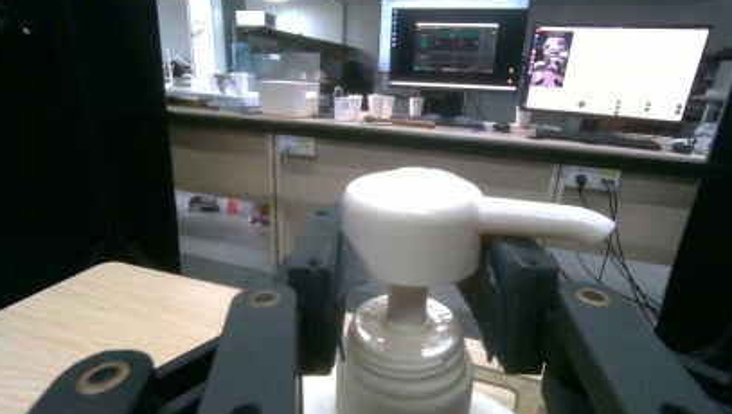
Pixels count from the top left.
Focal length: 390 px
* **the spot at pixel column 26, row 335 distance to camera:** 47 cm
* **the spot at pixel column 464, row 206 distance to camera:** 8 cm
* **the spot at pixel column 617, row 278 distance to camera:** 148 cm
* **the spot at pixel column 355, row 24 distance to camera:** 446 cm
